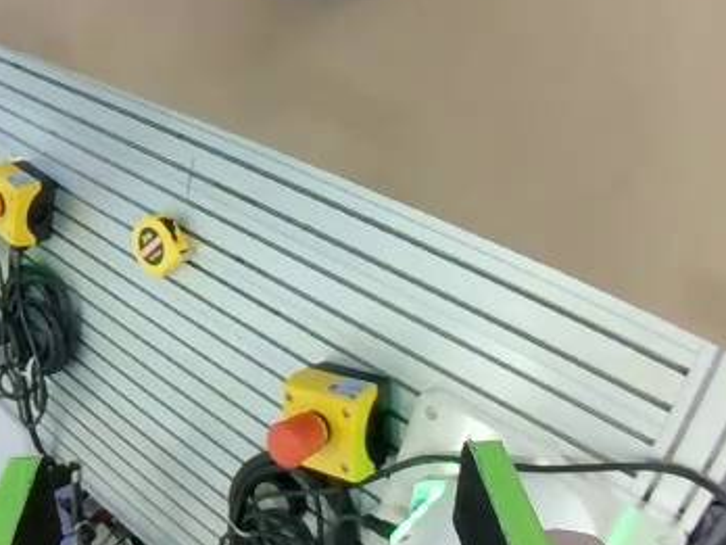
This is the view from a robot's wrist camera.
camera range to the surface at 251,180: 26in
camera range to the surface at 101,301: 33in
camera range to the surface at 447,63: 15in
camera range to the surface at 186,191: 28in
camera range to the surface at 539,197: 15in
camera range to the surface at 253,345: 28in
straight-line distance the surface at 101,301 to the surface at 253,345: 9in
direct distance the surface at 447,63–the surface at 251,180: 12in
